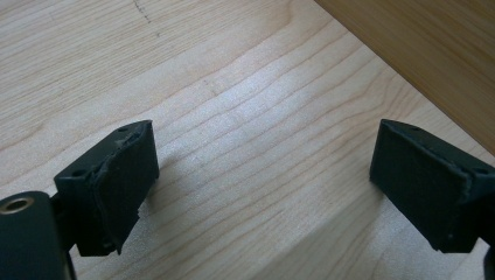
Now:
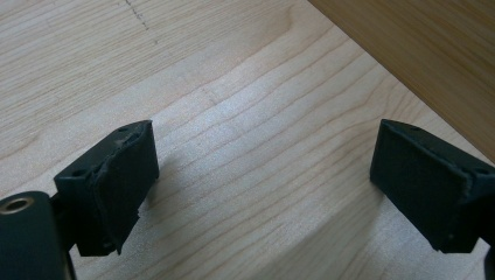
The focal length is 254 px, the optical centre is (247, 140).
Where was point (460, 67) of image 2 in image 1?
[456, 57]
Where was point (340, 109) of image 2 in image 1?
[339, 99]
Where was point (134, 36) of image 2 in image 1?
[137, 29]
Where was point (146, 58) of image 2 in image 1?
[148, 51]
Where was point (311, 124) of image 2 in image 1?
[310, 114]
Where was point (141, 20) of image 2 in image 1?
[144, 13]
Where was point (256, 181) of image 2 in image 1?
[256, 169]
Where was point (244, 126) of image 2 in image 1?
[245, 116]
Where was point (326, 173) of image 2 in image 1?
[325, 161]
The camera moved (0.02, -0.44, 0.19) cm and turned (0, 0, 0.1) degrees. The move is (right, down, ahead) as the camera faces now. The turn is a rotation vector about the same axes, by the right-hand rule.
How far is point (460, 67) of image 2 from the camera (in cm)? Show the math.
In image 1: (456, 57)
Lens distortion: small
Corrected for the turn = (456, 57) rotated by (0, 0, -0.1) degrees = (456, 57)
Disparity in y = 57 - 67 = -10 px
Pixels from centre = 57 - 140 = -83 px
Depth = (focal length * move down - pixels from centre * move ahead) / disparity = (254 * (-0.44) - (-83) * 0.19) / (-10) = (-111.76 - (-15.77)) / (-10) = -95.99 / (-10) = 9.6 cm
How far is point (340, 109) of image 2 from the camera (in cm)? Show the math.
In image 1: (339, 99)
Lens distortion: small
Corrected for the turn = (339, 99) rotated by (0, 0, -0.1) degrees = (339, 99)
Disparity in y = 99 - 109 = -10 px
Pixels from centre = 99 - 140 = -41 px
Depth = (focal length * move down - pixels from centre * move ahead) / disparity = (254 * (-0.44) - (-41) * 0.19) / (-10) = (-111.76 - (-7.79)) / (-10) = -103.97 / (-10) = 10.4 cm
